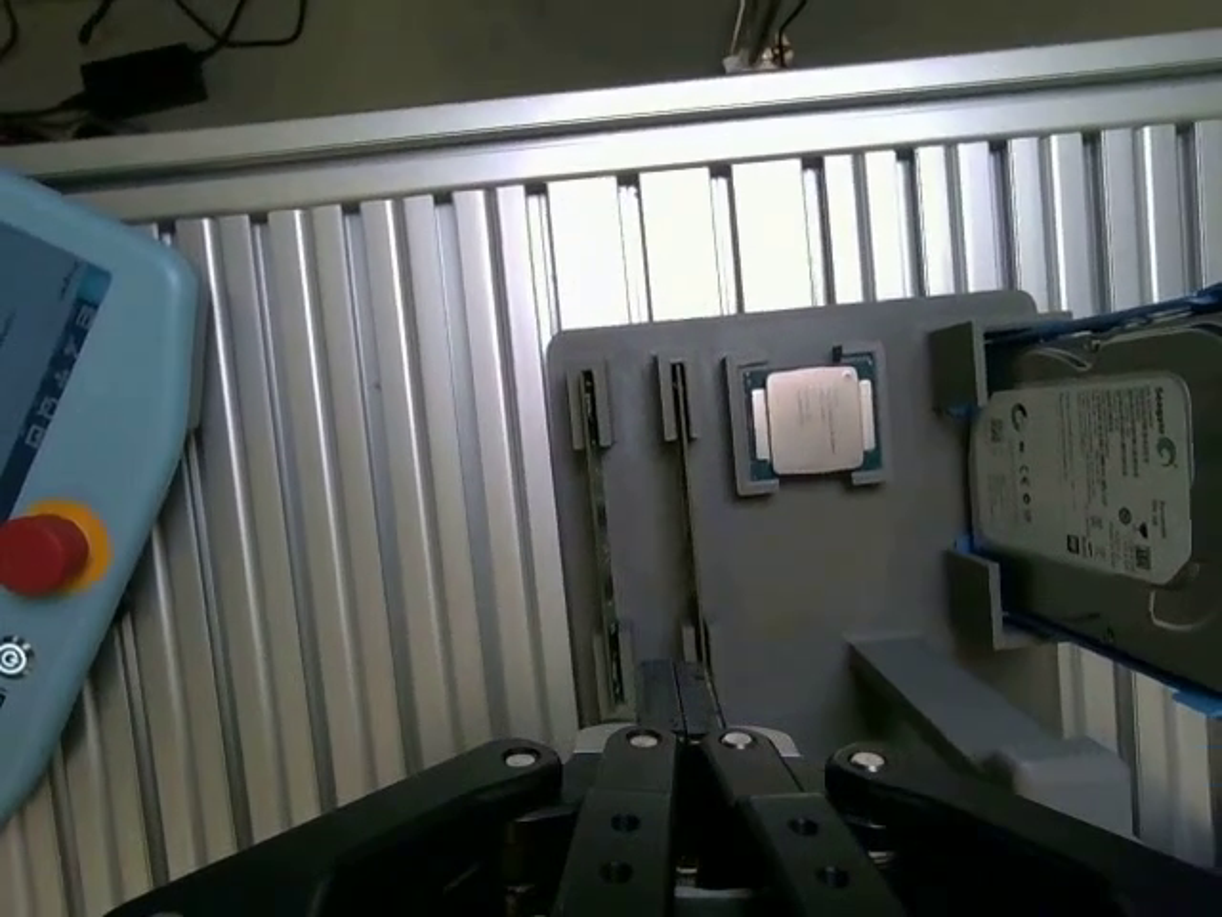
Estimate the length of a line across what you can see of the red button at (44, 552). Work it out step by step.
Real size ≈ 3.0 cm
Edges: (44, 514), (44, 595)
Size in the image = 595 - 514 = 81 px
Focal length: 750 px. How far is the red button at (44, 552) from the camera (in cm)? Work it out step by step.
Distance from the camera = focal length × real size / size in the image = 750 × 3.0 / 81 = 27.8 cm
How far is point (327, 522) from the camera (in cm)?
32.8
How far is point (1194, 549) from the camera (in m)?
0.197
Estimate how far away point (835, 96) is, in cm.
31.7
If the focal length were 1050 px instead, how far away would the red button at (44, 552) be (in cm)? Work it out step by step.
Distance from the camera = focal length × real size / size in the image = 1050 × 3.0 / 81 = 38.9 cm
